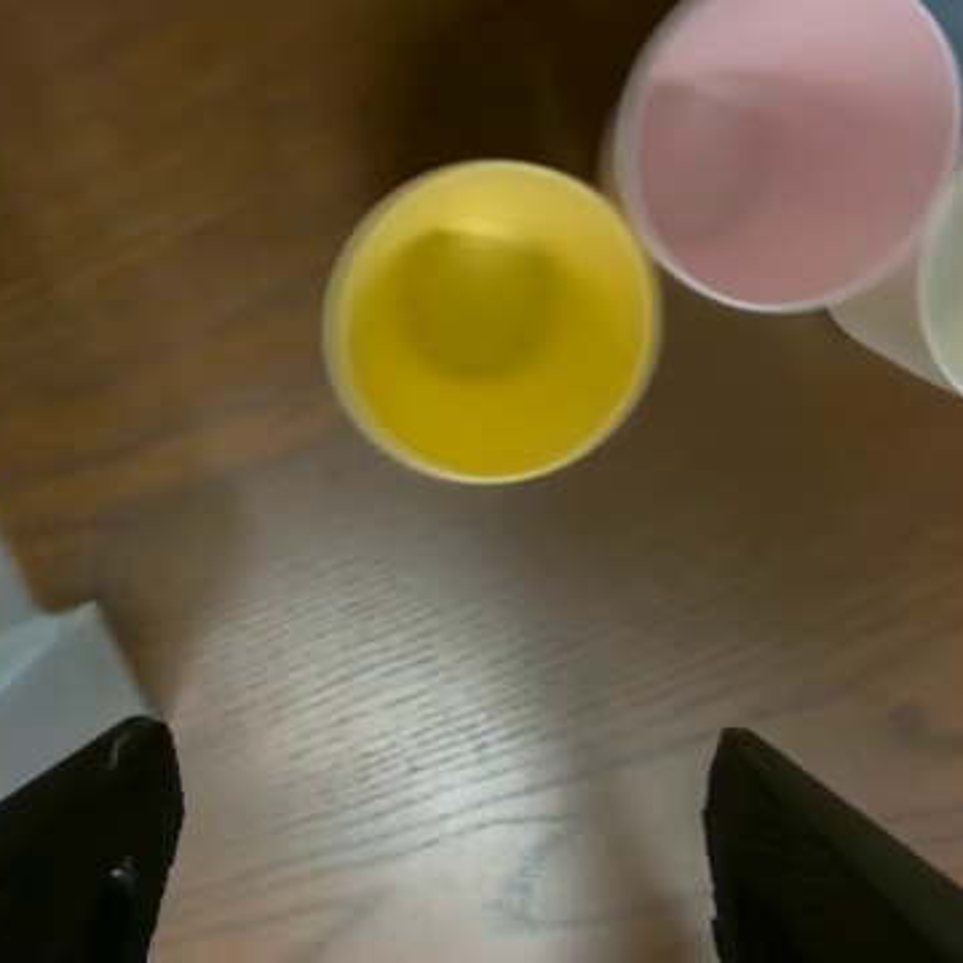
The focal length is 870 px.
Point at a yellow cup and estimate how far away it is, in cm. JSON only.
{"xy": [496, 282], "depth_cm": 28.2}
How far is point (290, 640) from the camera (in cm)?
31.8
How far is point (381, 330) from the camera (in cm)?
25.8
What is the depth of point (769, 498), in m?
0.303
